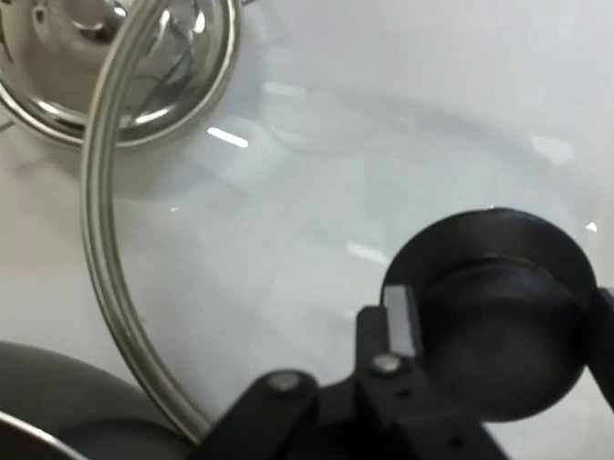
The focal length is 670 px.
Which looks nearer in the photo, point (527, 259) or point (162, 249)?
point (527, 259)

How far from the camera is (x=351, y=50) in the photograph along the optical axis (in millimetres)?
298

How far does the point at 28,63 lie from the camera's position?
26.7cm

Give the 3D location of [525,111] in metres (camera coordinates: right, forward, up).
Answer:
(0.099, 0.296, 0.054)

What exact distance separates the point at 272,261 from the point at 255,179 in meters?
0.04

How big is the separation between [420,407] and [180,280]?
0.20 meters

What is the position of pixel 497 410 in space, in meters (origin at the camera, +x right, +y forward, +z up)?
(0.046, 0.157, -0.044)

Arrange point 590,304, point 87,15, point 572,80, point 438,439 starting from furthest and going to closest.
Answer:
1. point 572,80
2. point 87,15
3. point 590,304
4. point 438,439

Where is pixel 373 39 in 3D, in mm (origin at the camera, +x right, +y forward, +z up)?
(30, 298, 85)

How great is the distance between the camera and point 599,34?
0.29 m

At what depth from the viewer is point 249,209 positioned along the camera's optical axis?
11.72 inches

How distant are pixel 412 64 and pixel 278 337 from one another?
0.14m

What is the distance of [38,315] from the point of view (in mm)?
298

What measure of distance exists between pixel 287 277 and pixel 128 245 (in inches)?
2.74

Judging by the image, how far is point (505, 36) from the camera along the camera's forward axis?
0.30 m

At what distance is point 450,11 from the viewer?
29.7 cm

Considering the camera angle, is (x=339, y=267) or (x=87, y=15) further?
(x=339, y=267)

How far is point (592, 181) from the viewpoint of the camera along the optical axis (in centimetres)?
29.4

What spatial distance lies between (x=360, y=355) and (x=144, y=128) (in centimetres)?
17.0

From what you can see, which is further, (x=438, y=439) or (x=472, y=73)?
(x=472, y=73)

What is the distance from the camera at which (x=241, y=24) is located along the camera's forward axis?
290 mm

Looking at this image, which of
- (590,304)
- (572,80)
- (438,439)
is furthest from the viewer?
(572,80)

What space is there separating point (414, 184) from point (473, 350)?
0.15 m
